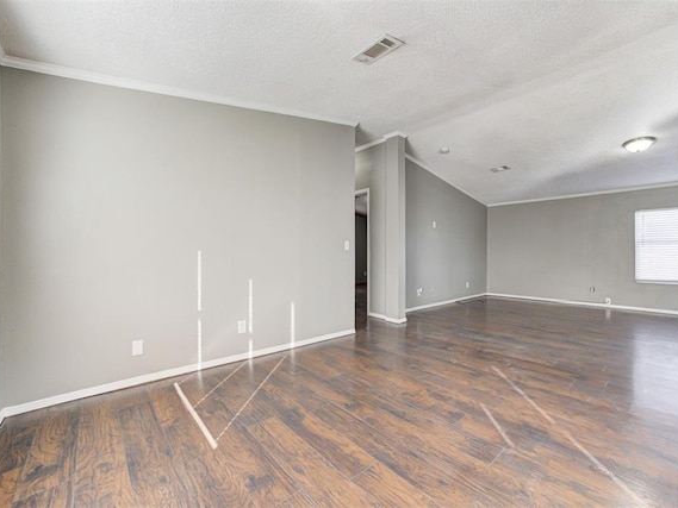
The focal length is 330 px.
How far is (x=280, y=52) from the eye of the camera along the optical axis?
2538mm

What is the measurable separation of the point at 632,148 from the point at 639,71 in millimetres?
1657

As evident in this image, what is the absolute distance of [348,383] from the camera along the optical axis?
2776 millimetres

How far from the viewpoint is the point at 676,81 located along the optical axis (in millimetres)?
3281

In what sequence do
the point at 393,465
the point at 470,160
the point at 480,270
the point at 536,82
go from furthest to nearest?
the point at 480,270 → the point at 470,160 → the point at 536,82 → the point at 393,465

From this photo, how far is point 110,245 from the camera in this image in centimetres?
262

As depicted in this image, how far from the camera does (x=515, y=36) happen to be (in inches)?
98.0

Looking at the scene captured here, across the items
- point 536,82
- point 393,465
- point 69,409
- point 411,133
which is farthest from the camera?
point 411,133

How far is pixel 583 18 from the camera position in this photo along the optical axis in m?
2.33

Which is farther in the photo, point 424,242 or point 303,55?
point 424,242

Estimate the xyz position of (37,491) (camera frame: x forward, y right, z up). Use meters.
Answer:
(1.53, -1.43, -1.13)

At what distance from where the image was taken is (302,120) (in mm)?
3758

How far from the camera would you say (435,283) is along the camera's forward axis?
21.1ft

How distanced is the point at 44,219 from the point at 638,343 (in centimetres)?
610

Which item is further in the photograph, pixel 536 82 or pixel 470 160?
pixel 470 160

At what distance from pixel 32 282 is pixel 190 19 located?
214 centimetres

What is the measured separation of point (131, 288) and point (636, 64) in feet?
16.1

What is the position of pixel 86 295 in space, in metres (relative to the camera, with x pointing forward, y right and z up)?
(2.52, -1.97, -0.32)

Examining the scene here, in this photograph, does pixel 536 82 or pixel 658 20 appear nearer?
pixel 658 20

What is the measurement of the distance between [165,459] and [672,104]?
5.64 meters

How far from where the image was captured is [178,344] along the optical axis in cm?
293

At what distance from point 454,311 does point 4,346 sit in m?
5.76

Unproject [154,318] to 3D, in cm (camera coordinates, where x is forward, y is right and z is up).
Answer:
(281, -160, -56)
